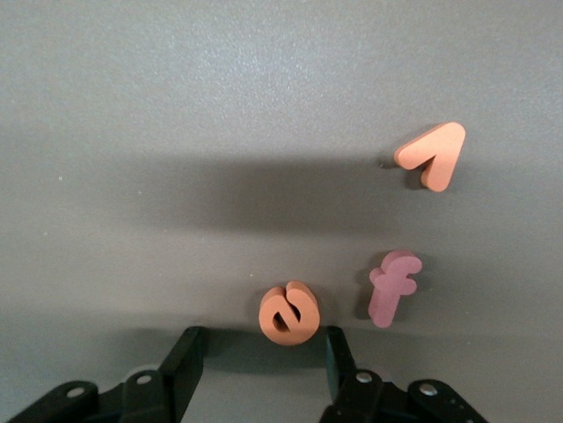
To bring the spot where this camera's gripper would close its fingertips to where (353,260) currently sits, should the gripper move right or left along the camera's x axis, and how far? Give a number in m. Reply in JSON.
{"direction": "right", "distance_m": 0.040}

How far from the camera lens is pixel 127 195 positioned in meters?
0.138

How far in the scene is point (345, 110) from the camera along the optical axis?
13.0 cm

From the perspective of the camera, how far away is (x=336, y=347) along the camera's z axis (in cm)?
13.7

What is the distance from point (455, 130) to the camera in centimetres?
12.5

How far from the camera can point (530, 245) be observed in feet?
0.467

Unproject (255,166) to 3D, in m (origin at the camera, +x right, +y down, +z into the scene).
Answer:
(-0.011, -0.019, 0.135)

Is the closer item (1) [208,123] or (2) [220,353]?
(1) [208,123]

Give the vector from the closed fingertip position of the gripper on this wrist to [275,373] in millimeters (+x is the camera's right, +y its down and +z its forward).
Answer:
(6, 11, -6)

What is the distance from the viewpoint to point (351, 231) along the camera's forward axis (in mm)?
142

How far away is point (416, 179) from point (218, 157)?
0.079m

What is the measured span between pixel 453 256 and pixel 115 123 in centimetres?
14.7

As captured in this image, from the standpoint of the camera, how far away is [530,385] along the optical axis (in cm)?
15.9

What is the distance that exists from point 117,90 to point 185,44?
0.102ft

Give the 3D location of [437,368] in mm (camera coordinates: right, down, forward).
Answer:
(71, 71, 157)

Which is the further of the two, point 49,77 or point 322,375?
point 322,375

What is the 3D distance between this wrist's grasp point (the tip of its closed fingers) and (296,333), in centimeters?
2.7

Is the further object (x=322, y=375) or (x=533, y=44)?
(x=322, y=375)

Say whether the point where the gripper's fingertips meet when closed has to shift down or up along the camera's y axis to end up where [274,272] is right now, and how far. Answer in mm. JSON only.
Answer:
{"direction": "up", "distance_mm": 38}

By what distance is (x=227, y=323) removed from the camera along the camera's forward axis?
152 mm

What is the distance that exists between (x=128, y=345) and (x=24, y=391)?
59mm

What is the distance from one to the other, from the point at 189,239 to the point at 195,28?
0.081 m

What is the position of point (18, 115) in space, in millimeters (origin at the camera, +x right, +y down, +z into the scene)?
(-103, -38, 131)

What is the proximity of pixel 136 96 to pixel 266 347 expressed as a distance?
0.119 m

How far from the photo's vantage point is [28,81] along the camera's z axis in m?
0.128
